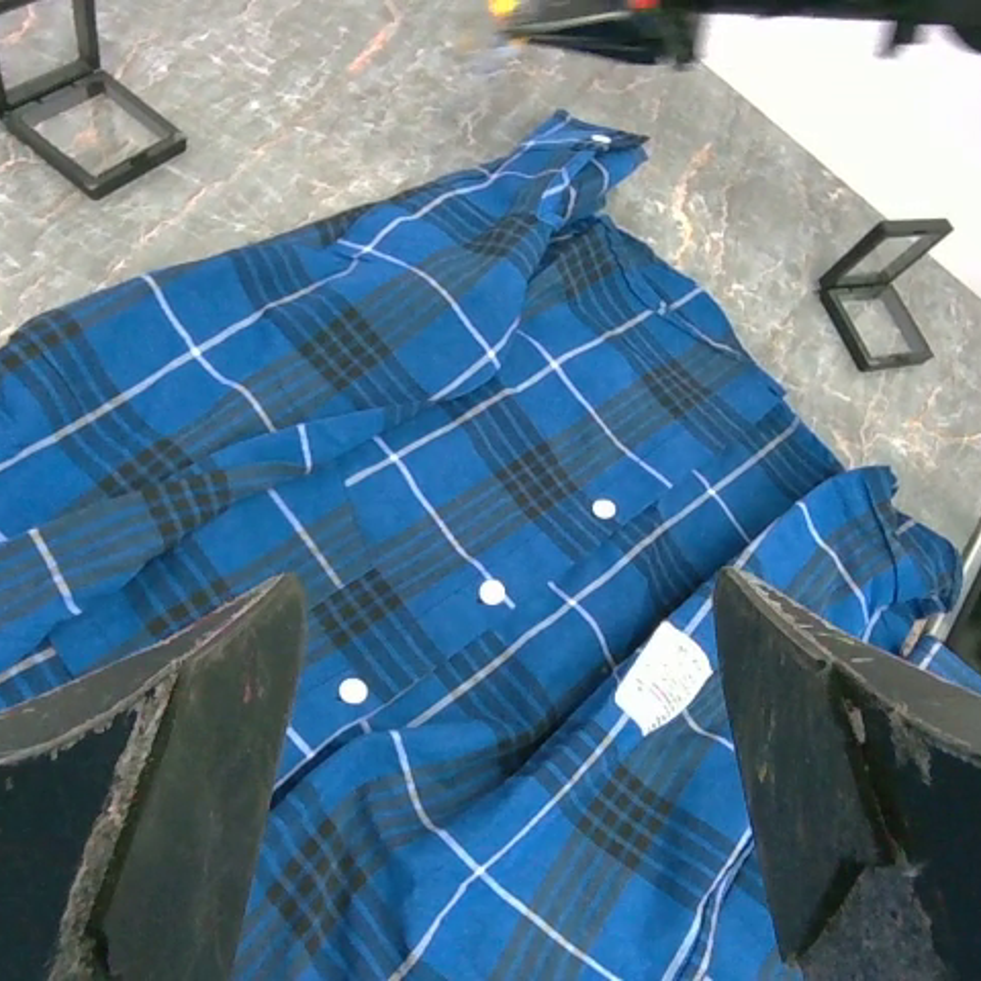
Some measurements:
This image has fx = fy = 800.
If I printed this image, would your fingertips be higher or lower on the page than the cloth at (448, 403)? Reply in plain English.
In the image, the fingertips appear lower than the cloth at (448, 403).
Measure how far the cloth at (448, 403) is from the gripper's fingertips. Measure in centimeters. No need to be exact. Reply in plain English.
The cloth at (448, 403) is located 32 cm from the end effector's fingertips.
